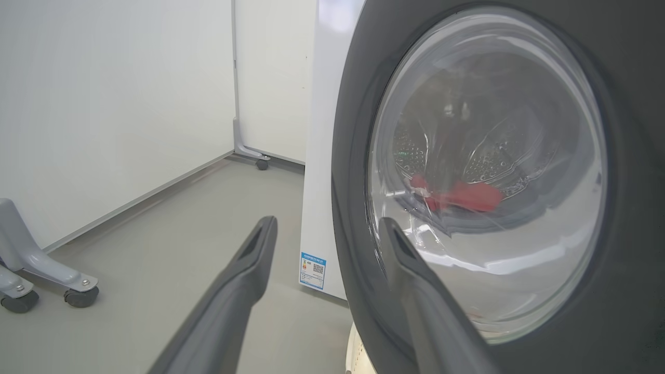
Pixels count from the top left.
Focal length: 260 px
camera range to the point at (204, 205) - 0.86 m
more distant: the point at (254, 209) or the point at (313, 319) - The point at (254, 209)
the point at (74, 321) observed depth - 0.48 m
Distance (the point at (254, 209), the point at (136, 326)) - 0.44 m
